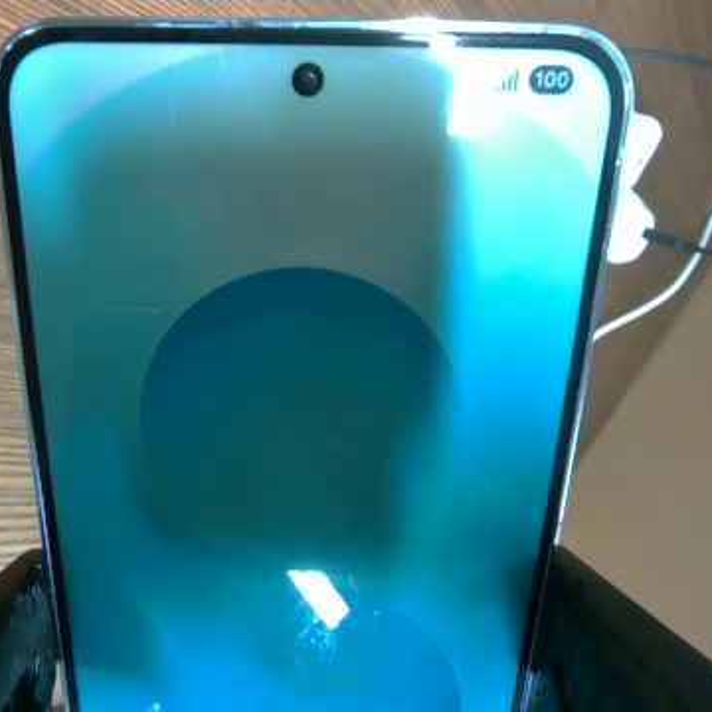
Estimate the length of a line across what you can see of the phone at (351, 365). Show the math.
True size ≈ 7.0 cm
Opposite edges: (22, 365), (586, 365)
Size in the image = 586 − 22 = 564 px
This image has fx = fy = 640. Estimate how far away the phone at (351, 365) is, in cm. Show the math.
Distance from the camera = focal length × true size ÷ size in the image = 640 × 7.0 ÷ 564 = 7.9 cm
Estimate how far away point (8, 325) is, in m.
0.27
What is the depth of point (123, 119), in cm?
7.2
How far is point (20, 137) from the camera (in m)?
0.07
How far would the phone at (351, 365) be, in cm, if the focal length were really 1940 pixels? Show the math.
Distance from the camera = focal length × true size ÷ size in the image = 1940 × 7.0 ÷ 564 = 24.1 cm
